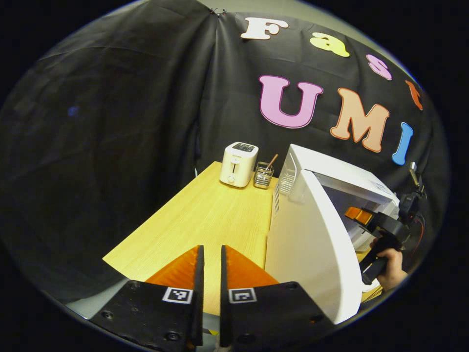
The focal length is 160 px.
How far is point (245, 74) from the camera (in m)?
0.650
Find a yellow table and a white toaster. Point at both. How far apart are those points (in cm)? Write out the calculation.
Yellow table: pixel (206, 220), depth: about 44.5 cm
White toaster: pixel (238, 164), depth: about 60.0 cm
Gap across the image: about 23.7 cm
Depth gap = 60.0 - 44.5 = 15.5 cm
Distance = sqrt(gap across the image^2 + depth gap^2) = sqrt(23.7^2 + 15.5^2) = 28.3 cm
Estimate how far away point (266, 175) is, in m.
0.670
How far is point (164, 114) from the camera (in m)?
0.603
